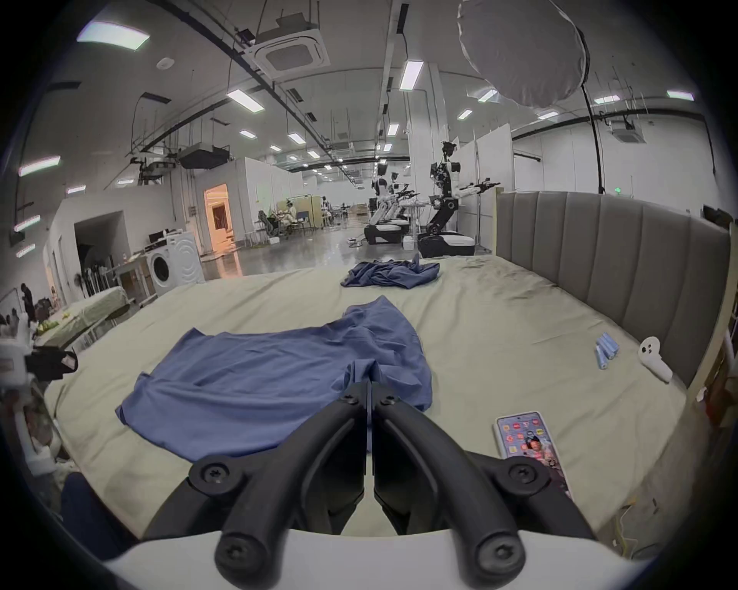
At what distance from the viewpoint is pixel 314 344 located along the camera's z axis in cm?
44.5

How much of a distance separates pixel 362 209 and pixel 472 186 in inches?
194.28

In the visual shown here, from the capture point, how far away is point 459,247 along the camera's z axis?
7.859 ft

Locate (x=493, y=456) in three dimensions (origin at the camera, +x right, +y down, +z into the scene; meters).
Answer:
(0.150, 0.194, 0.188)

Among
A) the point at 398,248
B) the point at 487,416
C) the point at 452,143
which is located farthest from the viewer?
the point at 398,248

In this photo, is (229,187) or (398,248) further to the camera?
(229,187)

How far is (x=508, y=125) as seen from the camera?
66.28 inches

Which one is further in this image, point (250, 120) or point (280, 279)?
point (250, 120)

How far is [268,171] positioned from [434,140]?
5.370 metres

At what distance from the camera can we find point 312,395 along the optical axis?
310 millimetres

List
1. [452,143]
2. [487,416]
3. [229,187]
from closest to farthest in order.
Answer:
1. [487,416]
2. [452,143]
3. [229,187]

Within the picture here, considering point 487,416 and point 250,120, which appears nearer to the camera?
point 487,416

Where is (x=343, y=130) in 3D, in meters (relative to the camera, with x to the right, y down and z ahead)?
(-0.890, -5.791, 6.215)

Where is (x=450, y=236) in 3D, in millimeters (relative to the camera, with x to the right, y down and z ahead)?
(983, -710, 2464)

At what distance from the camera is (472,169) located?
290.3 cm

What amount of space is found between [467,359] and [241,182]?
24.967ft

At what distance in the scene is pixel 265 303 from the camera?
676mm

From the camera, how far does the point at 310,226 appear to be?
6567 mm

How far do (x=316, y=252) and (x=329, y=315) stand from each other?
374.2 cm

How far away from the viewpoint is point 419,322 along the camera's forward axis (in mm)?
500

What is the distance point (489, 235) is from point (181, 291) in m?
3.578

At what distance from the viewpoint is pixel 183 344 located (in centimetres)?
44.3

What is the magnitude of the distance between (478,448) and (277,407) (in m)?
0.281
